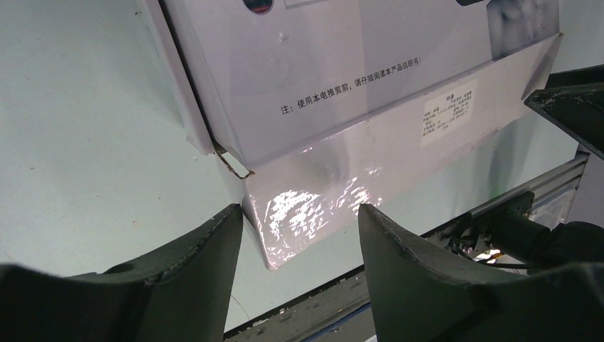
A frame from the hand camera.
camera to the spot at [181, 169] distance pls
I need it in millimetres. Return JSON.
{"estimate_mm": 212}
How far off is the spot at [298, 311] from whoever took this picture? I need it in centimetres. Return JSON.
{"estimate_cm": 32.3}
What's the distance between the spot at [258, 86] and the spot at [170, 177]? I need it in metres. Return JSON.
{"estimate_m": 0.122}
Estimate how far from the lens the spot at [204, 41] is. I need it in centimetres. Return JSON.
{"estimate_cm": 10.9}
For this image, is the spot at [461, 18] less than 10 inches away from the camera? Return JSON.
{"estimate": true}
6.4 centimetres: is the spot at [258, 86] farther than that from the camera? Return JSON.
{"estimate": true}
